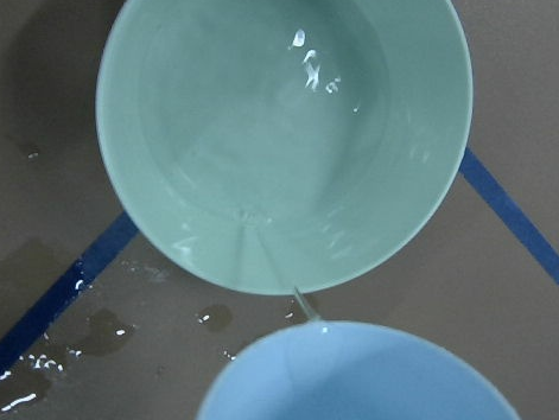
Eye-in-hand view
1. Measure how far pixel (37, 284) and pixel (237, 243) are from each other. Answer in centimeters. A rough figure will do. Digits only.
8
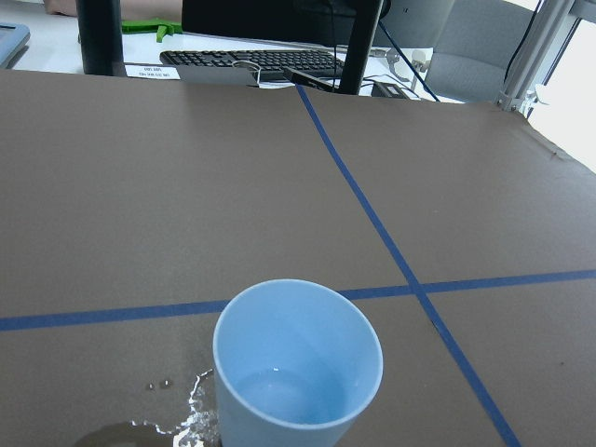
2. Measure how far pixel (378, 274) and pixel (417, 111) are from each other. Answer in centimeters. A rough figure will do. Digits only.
39
